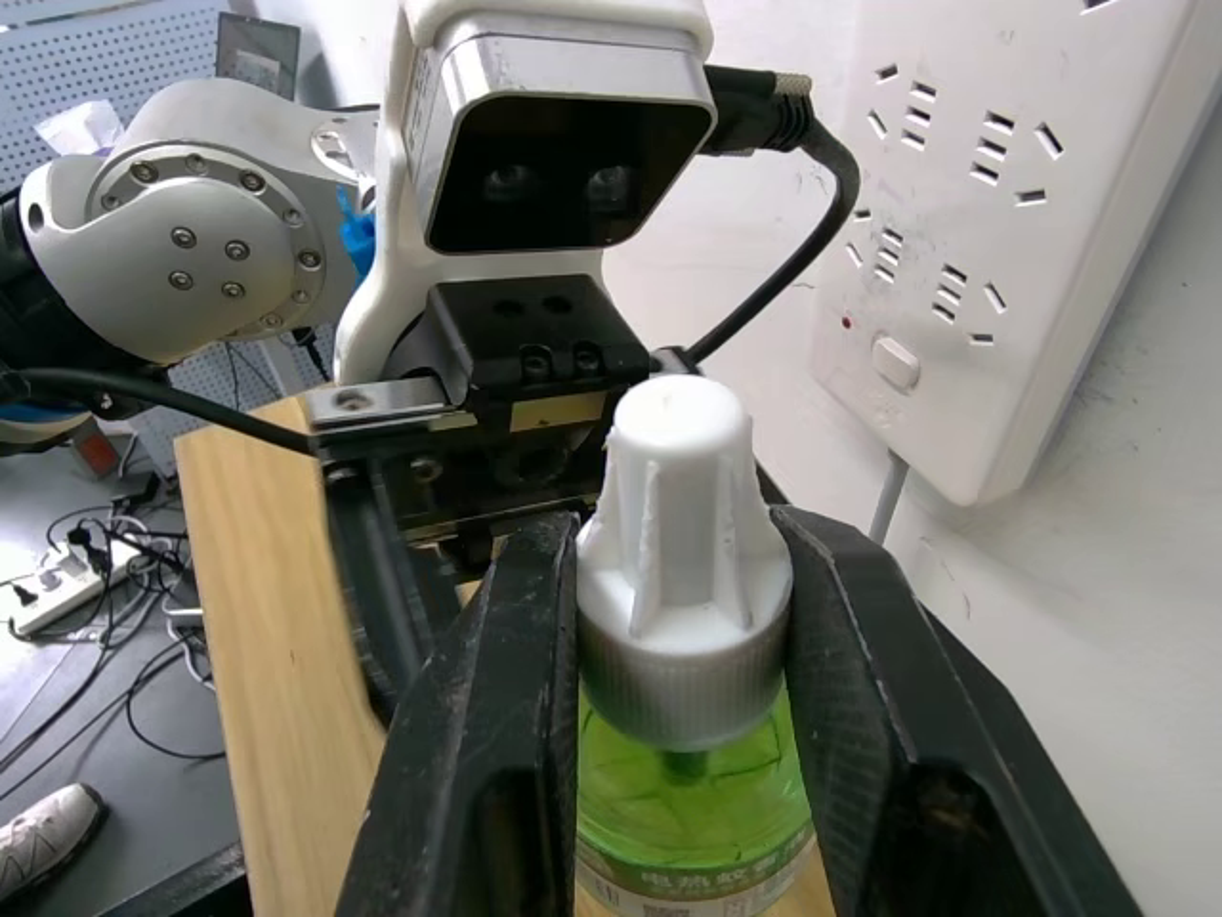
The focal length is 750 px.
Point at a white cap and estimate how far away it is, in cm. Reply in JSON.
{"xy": [684, 574], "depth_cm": 7.9}
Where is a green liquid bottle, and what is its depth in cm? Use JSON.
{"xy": [684, 831], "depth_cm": 9.5}
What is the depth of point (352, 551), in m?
0.122
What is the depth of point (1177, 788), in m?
0.231
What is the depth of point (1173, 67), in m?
0.151
